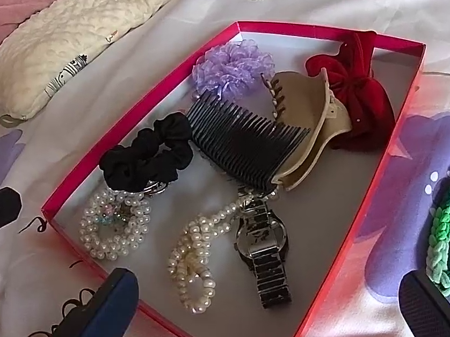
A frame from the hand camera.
Q1. Please report the distance between the lens and the metal watch. I need it in cm. Tell me briefly.
A1. Approximately 17.8 centimeters.

Q2. Nearer to camera: the red bow, or the shallow red box? Tell me briefly.
A2. The shallow red box is in front.

Q3. Tell me if the metal watch would slide into a 1 centimeter opening without touching the sides. Yes or no?
A3. no

Q4. What's farther from the viewpoint: the black comb or the purple flower? Tell me briefly.
A4. The purple flower is further away.

